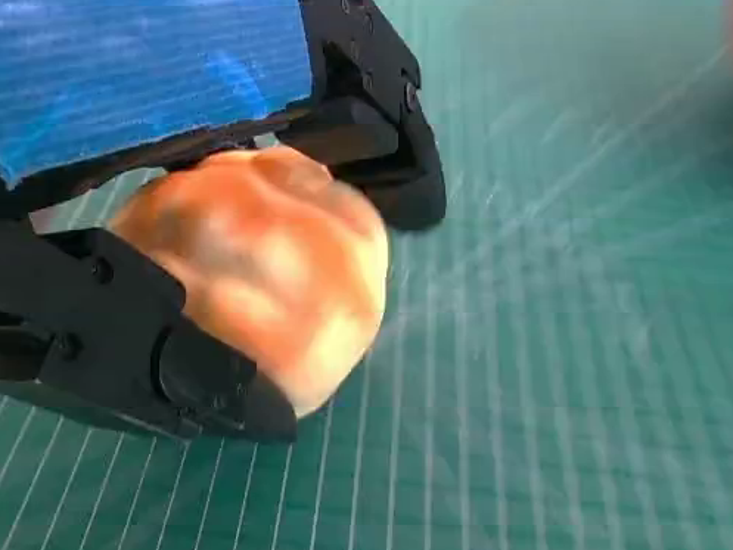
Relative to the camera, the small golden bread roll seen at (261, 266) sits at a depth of 11cm.
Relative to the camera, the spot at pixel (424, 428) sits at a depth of 15cm.
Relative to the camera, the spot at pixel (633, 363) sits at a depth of 17cm.
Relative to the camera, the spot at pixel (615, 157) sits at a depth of 24cm.
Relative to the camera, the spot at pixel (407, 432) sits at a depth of 15cm.
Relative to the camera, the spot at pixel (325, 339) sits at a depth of 12cm.
